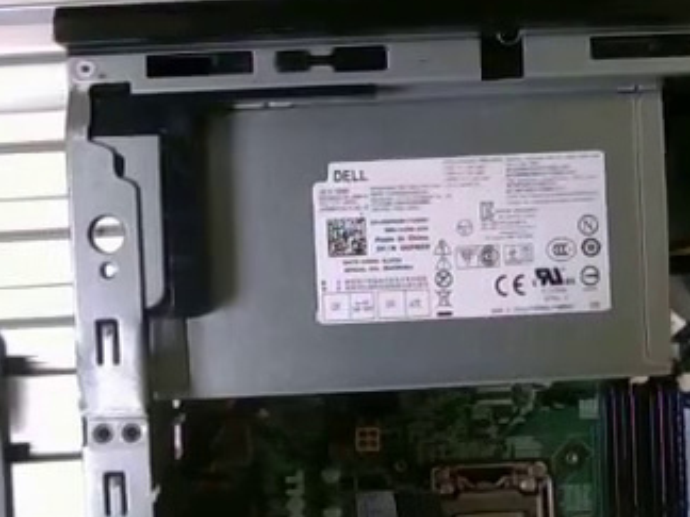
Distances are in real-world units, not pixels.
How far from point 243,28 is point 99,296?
0.076 m

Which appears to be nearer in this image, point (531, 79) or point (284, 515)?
point (531, 79)

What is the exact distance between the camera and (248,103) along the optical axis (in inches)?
8.64

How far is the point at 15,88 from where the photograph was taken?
37.3 cm

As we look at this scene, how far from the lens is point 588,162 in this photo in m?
0.224

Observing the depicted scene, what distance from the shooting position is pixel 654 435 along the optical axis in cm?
36.0

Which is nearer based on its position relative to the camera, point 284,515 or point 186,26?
point 186,26

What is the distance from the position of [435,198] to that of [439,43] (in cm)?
4.0

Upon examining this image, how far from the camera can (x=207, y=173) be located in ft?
0.725

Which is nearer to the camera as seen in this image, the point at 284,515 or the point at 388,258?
the point at 388,258

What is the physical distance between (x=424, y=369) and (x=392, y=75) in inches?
3.02

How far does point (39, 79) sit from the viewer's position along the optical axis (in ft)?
1.224

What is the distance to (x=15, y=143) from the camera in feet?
1.226

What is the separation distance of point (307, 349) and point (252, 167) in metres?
0.050

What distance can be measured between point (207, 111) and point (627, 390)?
23.2 cm

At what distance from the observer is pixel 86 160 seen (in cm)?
20.6

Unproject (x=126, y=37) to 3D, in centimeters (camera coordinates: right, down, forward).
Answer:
(-5.5, -5.5, 20.9)

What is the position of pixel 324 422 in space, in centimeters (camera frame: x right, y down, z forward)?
(-0.9, 7.1, 36.6)

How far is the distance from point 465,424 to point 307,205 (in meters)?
0.180

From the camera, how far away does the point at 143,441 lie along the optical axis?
207mm

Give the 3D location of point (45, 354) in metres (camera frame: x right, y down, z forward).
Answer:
(-0.135, 0.043, 0.376)
